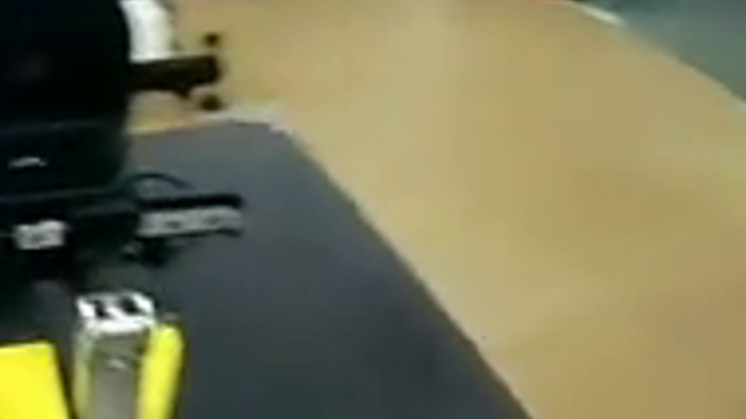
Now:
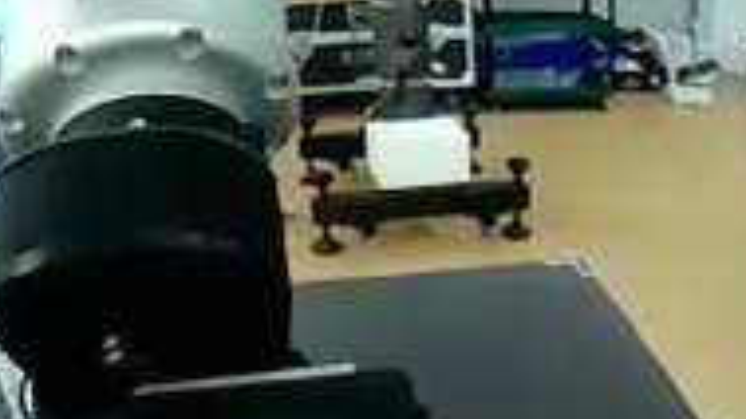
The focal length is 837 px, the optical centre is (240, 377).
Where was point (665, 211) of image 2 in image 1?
[359, 78]
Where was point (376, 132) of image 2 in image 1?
hidden
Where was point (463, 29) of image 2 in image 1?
out of view
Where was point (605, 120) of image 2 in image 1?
out of view
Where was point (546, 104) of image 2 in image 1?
out of view
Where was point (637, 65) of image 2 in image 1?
out of view
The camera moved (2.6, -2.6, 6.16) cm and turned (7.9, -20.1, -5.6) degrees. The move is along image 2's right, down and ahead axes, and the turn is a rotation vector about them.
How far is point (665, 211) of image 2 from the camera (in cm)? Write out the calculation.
Match in image 1: (359, 78)
Lens distortion: too large to triangulate
Estimated depth ≈ 247.0 cm
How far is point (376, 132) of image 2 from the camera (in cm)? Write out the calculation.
Match in image 1: hidden, so can't triangulate
Estimated depth ≈ 234.1 cm
